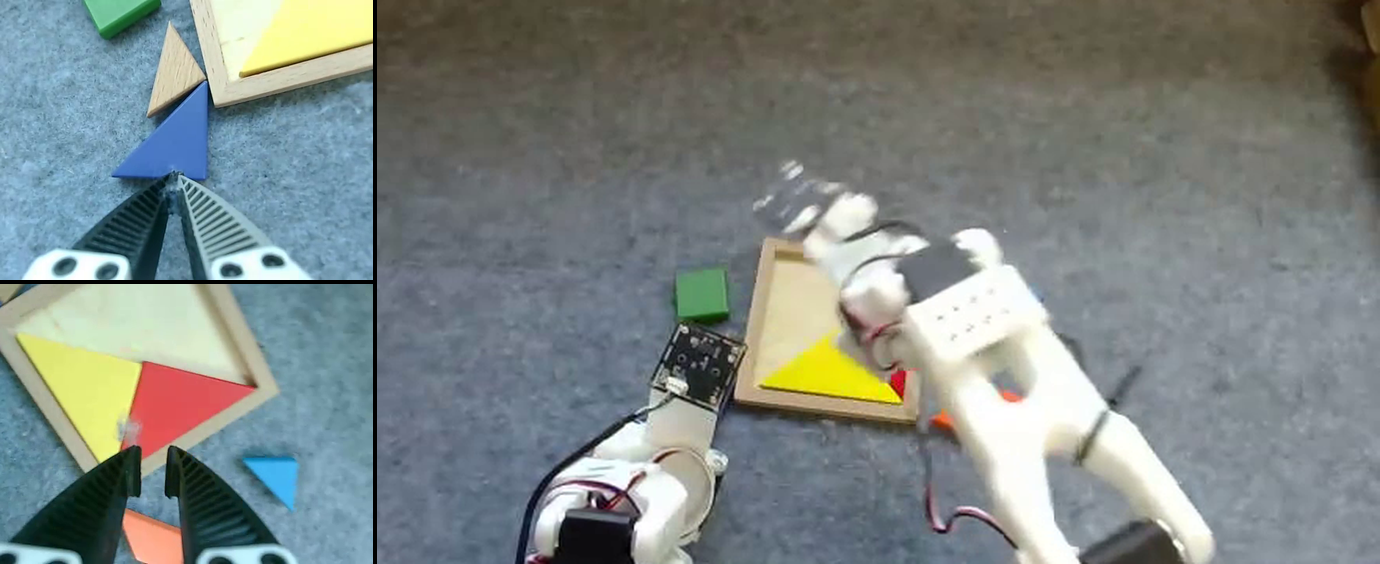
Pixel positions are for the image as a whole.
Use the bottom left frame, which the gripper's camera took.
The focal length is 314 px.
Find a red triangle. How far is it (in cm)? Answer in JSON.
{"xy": [185, 400], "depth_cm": 17.9}
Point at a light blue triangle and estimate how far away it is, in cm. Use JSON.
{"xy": [276, 476], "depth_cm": 19.3}
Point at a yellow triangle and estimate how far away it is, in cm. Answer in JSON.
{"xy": [87, 386], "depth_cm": 17.1}
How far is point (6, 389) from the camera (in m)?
0.174
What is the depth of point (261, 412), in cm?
19.5
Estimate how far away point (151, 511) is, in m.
0.196
